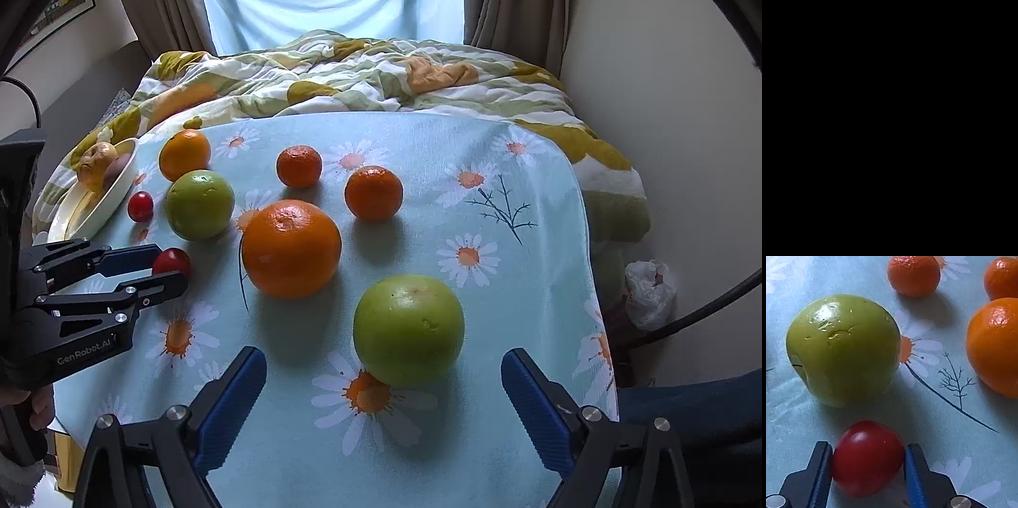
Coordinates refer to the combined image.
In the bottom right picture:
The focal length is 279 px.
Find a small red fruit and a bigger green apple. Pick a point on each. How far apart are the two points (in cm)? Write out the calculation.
Small red fruit: at (867, 458), depth ≈ 11.2 cm
Bigger green apple: at (843, 354), depth ≈ 11.1 cm
Difference across the image ≈ 4.4 cm
Depth difference = 11.2 - 11.1 = 0.1 cm
Total distance = sqrt(difference across the image^2 + depth difference^2) = sqrt(4.4^2 + 0.1^2) = 4.4 cm
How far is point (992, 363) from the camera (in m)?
0.130
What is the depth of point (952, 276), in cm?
20.2
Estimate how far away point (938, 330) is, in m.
0.175
